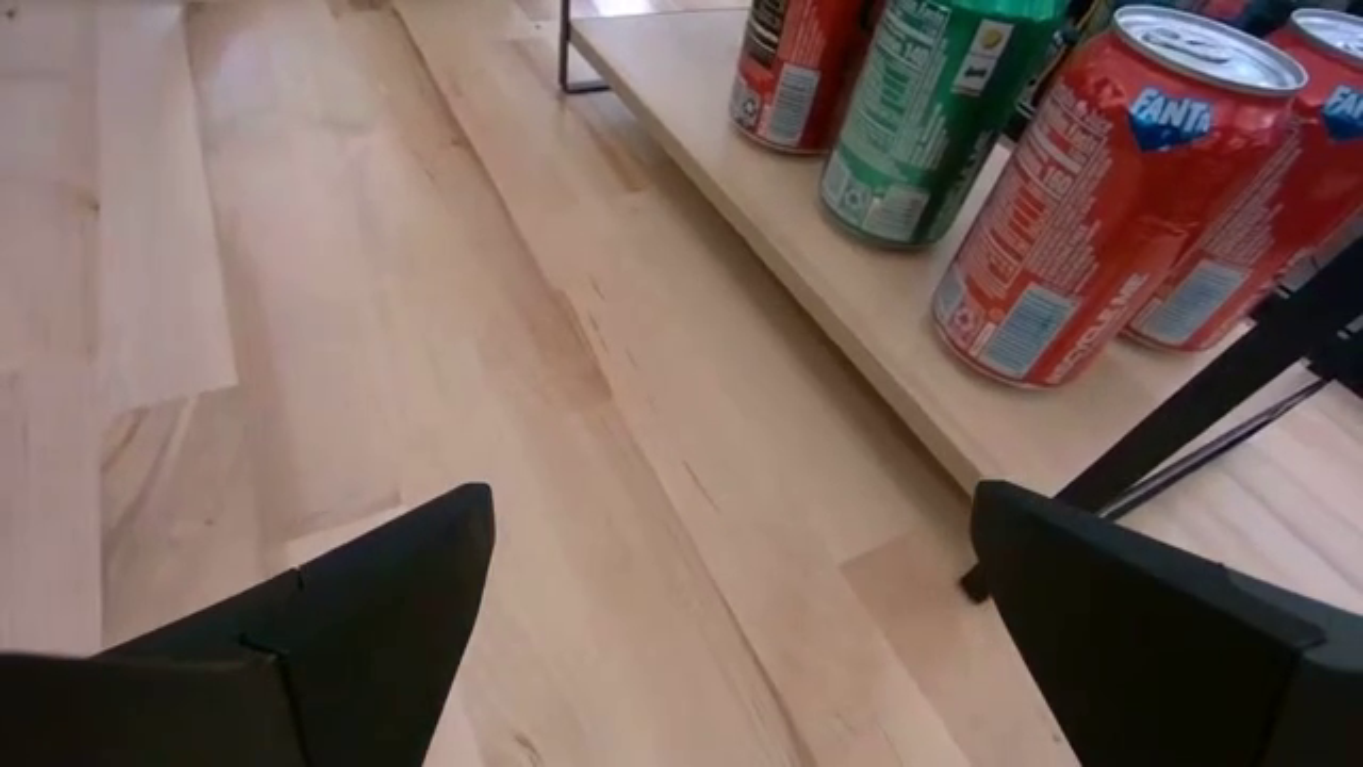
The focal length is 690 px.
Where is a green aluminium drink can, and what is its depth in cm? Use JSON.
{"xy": [959, 52], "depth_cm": 24.7}
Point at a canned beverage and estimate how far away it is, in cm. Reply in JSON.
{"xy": [1157, 131], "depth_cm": 19.1}
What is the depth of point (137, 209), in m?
0.33
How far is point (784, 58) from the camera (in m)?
0.32
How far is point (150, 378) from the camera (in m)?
0.27
